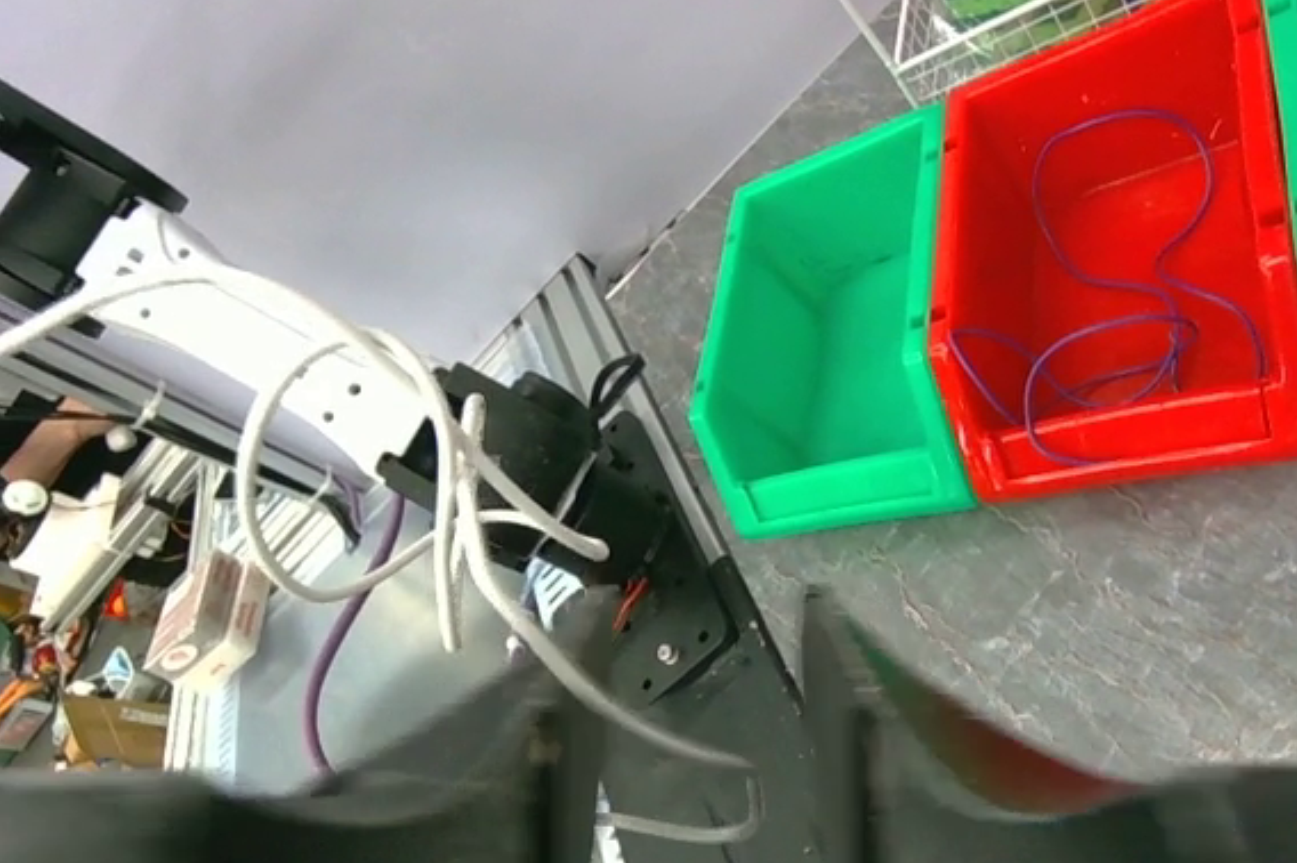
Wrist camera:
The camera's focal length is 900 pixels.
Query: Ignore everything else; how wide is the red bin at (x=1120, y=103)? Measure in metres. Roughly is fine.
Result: 0.12m
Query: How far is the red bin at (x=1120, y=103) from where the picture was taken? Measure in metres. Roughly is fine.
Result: 0.37m
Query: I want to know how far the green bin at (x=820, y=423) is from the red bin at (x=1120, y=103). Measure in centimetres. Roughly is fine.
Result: 19cm
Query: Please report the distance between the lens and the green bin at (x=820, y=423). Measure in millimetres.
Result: 462mm
